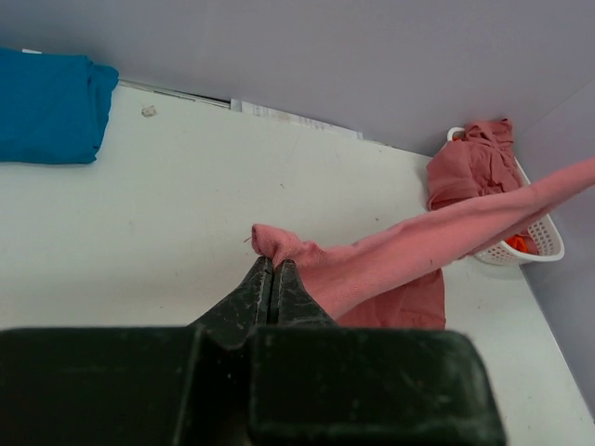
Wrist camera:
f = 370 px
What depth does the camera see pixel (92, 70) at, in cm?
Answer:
59 centimeters
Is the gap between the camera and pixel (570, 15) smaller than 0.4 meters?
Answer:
No
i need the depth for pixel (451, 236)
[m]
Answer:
0.20 meters
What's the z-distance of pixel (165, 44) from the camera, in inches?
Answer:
25 inches
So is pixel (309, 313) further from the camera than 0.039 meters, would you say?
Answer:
Yes
